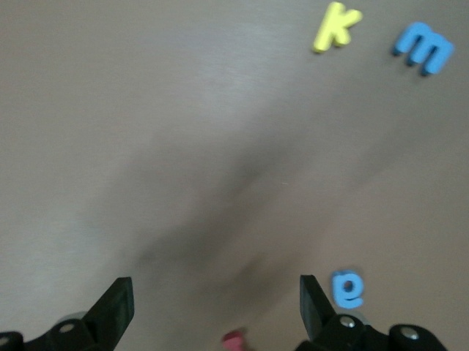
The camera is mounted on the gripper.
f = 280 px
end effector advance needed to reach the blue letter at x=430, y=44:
0.055 m
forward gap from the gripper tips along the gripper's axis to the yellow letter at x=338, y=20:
0.053 m
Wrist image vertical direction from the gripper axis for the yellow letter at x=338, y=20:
up
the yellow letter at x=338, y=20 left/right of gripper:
right
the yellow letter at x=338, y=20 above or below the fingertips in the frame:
above
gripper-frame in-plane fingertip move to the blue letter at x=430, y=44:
right 0.151 m, then up 0.150 m
